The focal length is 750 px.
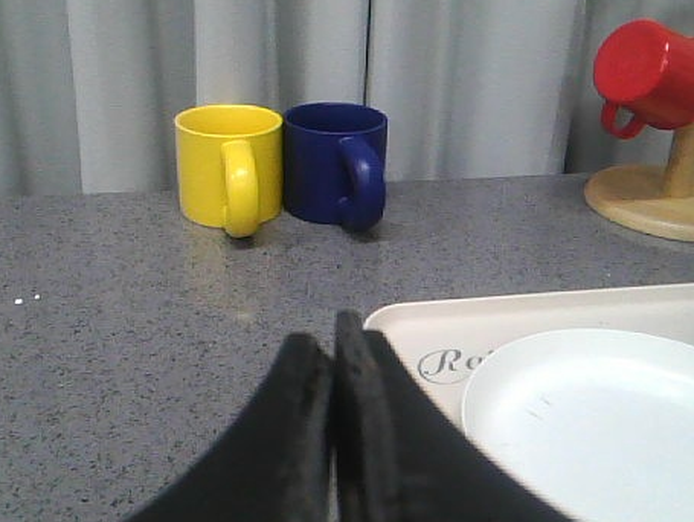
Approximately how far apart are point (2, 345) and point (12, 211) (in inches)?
8.40

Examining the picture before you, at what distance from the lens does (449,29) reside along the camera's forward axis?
2.181 feet

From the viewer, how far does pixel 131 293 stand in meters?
0.52

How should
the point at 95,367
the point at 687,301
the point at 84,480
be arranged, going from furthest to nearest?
the point at 687,301
the point at 95,367
the point at 84,480

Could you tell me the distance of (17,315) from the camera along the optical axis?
0.49 meters

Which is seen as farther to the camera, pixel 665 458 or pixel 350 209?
pixel 350 209

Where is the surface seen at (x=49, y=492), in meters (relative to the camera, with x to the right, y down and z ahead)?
(-0.139, 0.107, 0.357)

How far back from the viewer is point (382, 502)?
0.266ft

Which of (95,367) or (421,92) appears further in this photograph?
(421,92)

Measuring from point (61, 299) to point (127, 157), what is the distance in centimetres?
20.1

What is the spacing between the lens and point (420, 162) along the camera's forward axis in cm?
72.0

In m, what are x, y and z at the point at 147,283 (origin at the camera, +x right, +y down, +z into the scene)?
(-0.142, 0.016, 0.531)

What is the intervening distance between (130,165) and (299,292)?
9.74 inches

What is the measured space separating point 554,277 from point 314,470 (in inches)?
19.41

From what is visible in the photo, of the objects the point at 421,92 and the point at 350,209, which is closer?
the point at 350,209

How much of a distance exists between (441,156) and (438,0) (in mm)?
149

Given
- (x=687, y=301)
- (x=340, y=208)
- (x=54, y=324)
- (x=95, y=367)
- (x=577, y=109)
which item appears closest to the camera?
(x=95, y=367)

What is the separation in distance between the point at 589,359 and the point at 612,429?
0.05 meters

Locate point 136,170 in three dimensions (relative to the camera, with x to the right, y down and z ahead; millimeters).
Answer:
(-193, -83, 678)

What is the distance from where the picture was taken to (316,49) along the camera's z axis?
643 millimetres

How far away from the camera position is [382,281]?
1.777 feet

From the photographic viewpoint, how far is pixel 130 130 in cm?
66.0

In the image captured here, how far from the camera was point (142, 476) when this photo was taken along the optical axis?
1.200ft
